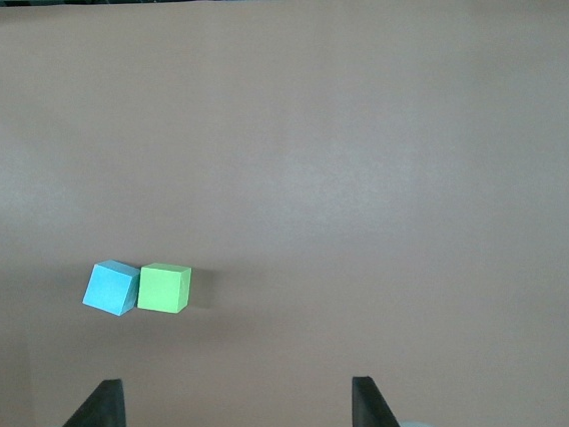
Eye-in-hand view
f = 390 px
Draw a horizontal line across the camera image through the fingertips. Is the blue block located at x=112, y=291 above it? Yes
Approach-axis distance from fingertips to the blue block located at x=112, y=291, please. 39.4 centimetres
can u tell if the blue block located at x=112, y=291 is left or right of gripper Left
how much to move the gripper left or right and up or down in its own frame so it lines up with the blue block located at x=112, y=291 Left: 20.6 centimetres, down: 5.7 centimetres
